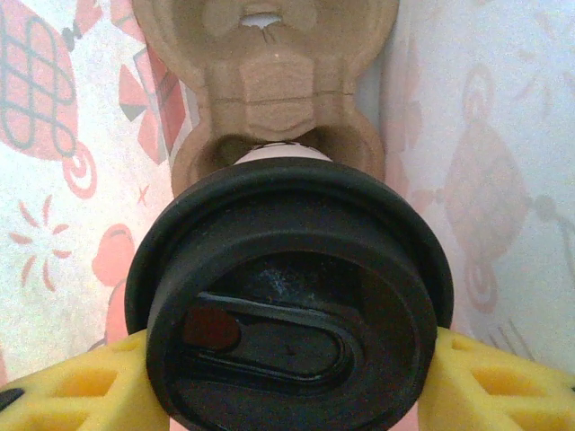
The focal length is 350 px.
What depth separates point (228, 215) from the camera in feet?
0.257

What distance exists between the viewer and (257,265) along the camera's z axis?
0.075m

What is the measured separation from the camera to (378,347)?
0.082 m

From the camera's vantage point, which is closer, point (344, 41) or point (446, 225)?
point (446, 225)

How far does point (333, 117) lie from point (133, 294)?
11.6cm

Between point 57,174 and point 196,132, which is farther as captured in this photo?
point 196,132

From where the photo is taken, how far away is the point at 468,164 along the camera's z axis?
9.7 centimetres

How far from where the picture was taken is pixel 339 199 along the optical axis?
3.24 inches

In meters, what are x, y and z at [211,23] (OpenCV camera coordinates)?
(-0.035, -0.089, 0.159)

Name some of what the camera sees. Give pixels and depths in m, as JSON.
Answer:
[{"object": "takeout coffee", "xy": [287, 304], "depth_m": 0.077}, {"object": "brown pulp carrier", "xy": [270, 82], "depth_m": 0.148}]

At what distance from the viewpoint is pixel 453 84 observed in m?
0.102

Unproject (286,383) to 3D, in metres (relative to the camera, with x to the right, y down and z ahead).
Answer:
(-0.001, 0.040, 0.085)

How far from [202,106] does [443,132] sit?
97mm

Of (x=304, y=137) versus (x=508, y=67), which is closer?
(x=508, y=67)

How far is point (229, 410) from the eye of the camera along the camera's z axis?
3.37 inches

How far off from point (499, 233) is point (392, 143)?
0.286ft

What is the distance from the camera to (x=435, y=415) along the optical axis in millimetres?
79

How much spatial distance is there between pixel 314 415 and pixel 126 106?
11.6 cm
